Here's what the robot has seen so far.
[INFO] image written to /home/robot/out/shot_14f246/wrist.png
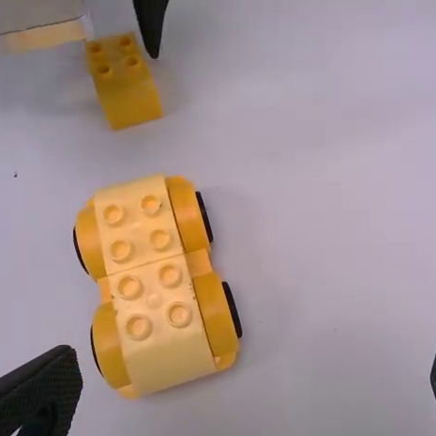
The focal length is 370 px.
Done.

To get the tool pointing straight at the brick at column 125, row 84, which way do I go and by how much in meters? 0.073 m left / 0.056 m up
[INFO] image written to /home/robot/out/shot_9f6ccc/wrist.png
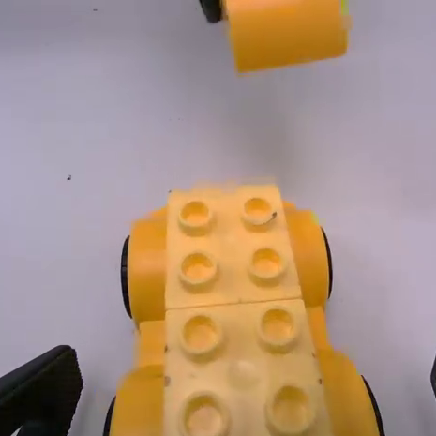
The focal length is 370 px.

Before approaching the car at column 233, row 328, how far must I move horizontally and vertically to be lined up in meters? 0.005 m left / 0.018 m up
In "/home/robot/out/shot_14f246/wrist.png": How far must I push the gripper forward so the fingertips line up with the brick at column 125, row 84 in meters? 0.149 m
